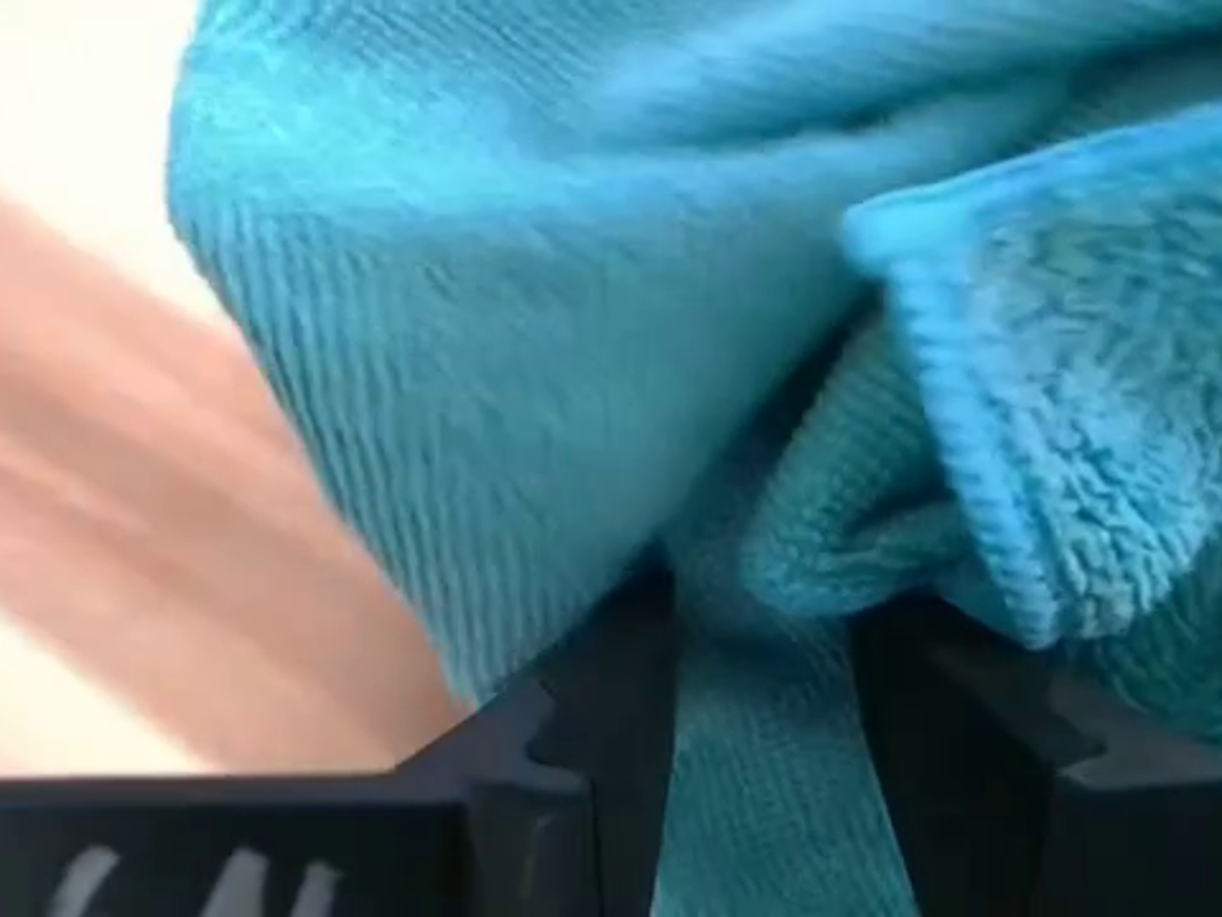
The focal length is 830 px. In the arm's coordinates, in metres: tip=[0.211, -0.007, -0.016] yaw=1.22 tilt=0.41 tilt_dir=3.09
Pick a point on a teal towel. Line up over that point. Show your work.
Teal towel: pixel (754, 689)
Going straight down, the gripper lands at: (766, 603)
Offset right in the picture ≈ -0.001 m
Offset up in the picture ≈ -0.008 m
Picture right, in the arm's axes = (cos(yaw), sin(yaw)) = (cos(1.22), sin(1.22)) = (0.344, 0.939)
Picture up, in the arm's axes = (-sin(yaw), cos(yaw)) = (-0.939, 0.344)
Move = offset right × picture right + offset up × picture up = -0.001 × (0.344, 0.939) + (-0.008) × (-0.939, 0.344) = (0.007, -0.004) m
Target = tip + move = (0.211, -0.007) + (0.007, -0.004) = (0.218, -0.011) m
Length of the move = √(0.007² + (-0.004)²) = 0.008 m
Lined up to begin with (within 0.02 m)? 0.008 < 0.02, so yes
